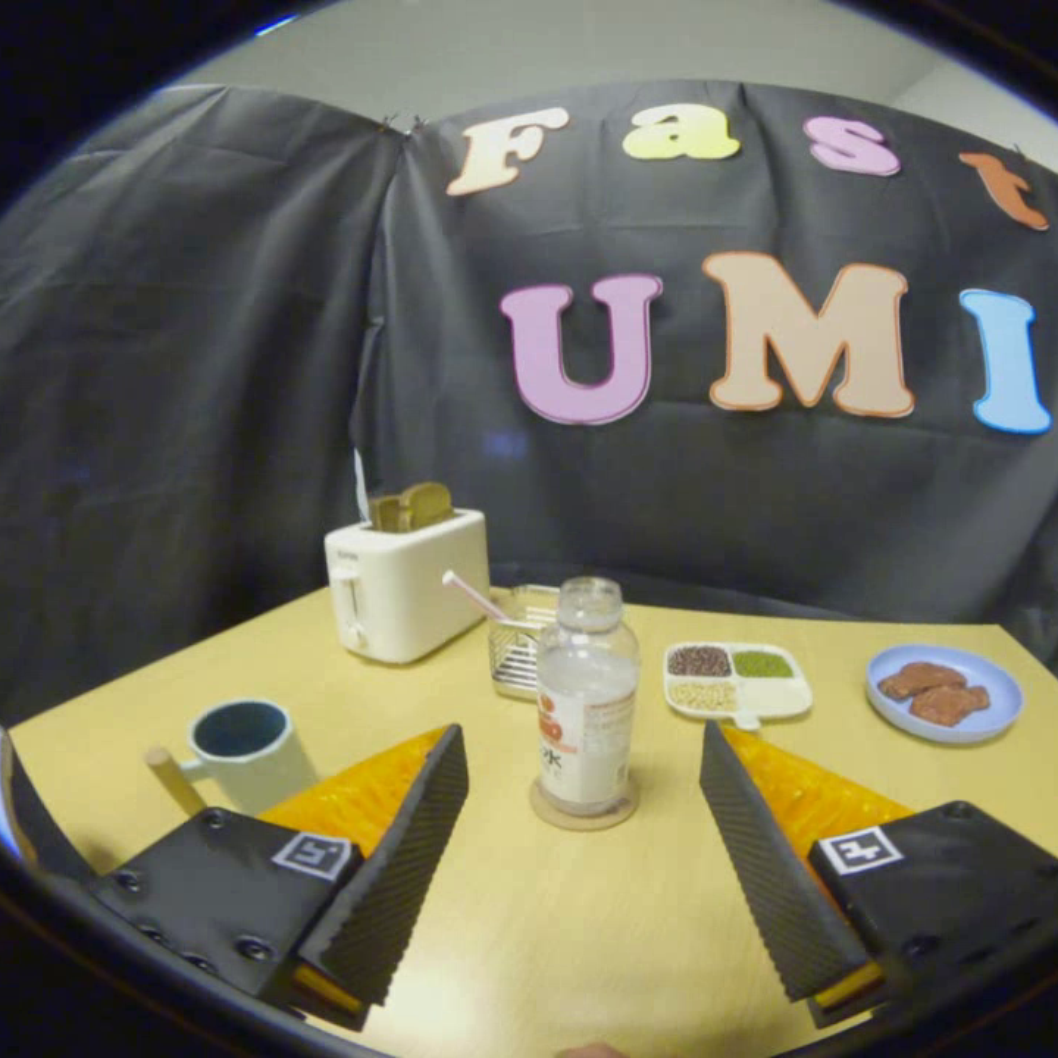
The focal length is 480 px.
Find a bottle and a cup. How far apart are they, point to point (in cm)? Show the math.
Bottle: pixel (587, 644), depth ≈ 25.3 cm
Cup: pixel (247, 744), depth ≈ 23.5 cm
Difference in the image plane ≈ 24.7 cm
Depth difference = 25.3 - 23.5 = 1.8 cm
Straight-line distance = √(difference in the image plane² + depth difference²) = √(24.7² + 1.8²) = 24.8 cm
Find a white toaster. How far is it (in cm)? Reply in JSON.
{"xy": [403, 612], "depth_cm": 49.6}
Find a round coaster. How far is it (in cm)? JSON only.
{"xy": [547, 810], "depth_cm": 30.3}
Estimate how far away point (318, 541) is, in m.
0.905
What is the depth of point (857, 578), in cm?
71.2
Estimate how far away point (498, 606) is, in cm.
66.7
